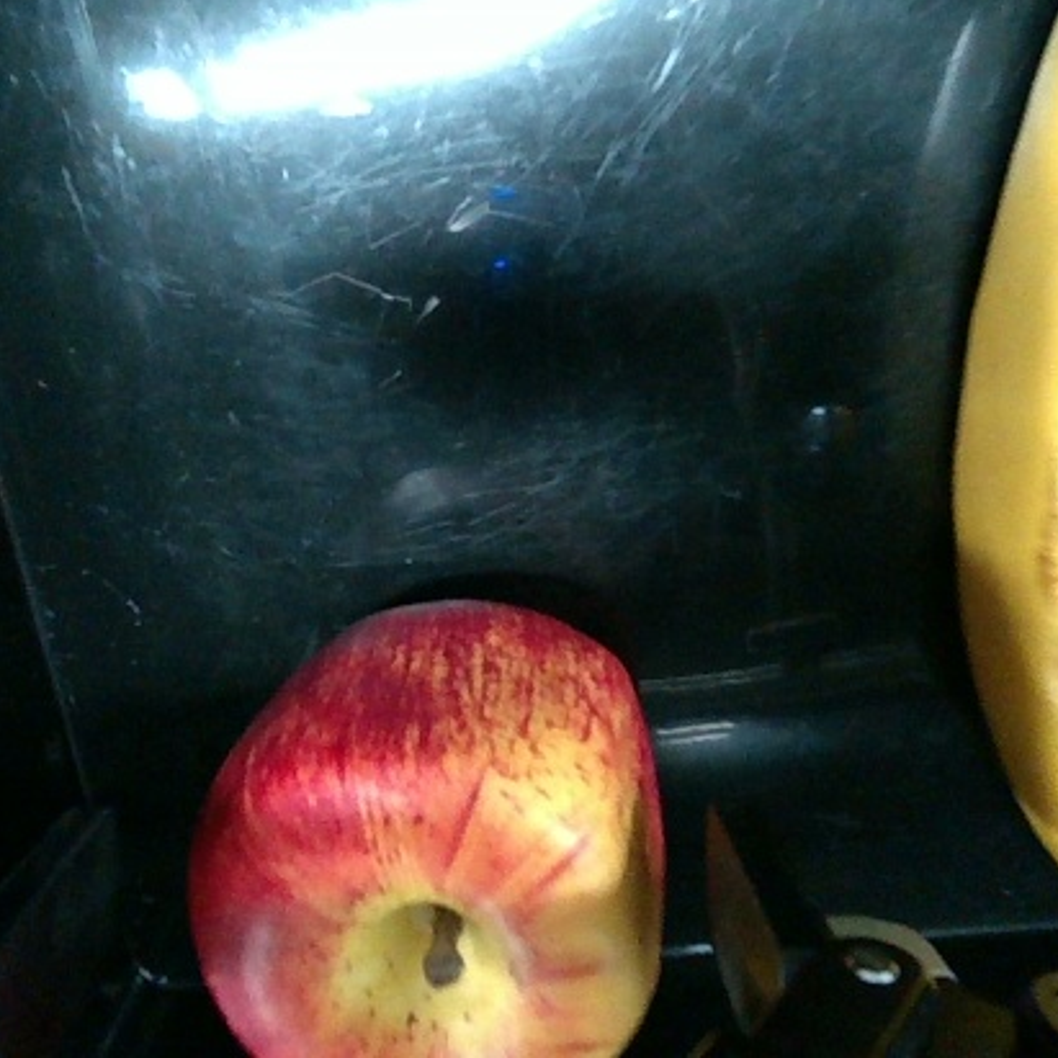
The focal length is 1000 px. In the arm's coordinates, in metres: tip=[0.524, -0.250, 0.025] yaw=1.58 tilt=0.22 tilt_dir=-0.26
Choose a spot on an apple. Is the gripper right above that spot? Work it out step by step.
Apple: pixel (426, 835)
Where the gripper would land: (419, 828)
Offset right in the image ≈ 0.005 m
Offset up in the image ≈ 0.023 m
Image right, in the arm's axes = (cos(yaw), sin(yaw)) = (cos(1.58), sin(1.58)) = (-0.009, 1.000)
Image up, in the arm's axes = (-sin(yaw), cos(yaw)) = (-1.000, -0.009)
Move = offset right × image right + offset up × image up = 0.005 × (-0.009, 1.000) + 0.023 × (-1.000, -0.009) = (-0.023, 0.005) m
Goal = tip + move = (0.524, -0.250) + (-0.023, 0.005) = (0.501, -0.245) m
Distance to move = √((-0.023)² + 0.005²) = 0.024 m
Lined up (within 0.02 m)? 0.024 ≥ 0.02, so no
